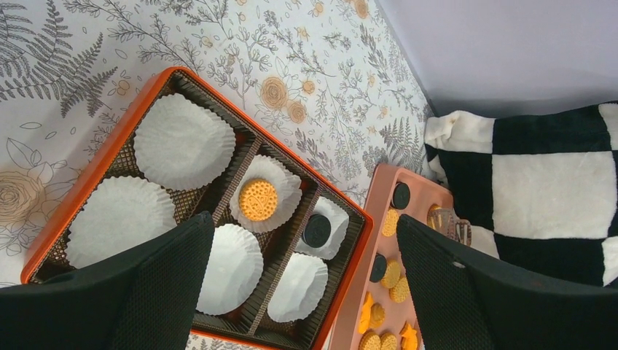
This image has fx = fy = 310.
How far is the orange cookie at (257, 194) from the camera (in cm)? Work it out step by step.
Physical size ≈ 4.8 cm
Endpoints: (257, 179), (257, 221)
Size in the image = 221 − 179 = 42 px
Depth = focal length × physical size ÷ size in the image = 310 × 4.8 ÷ 42 = 35.4 cm
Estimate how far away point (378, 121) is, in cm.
51.7
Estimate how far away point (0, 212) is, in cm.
23.6
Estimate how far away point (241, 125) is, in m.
0.318
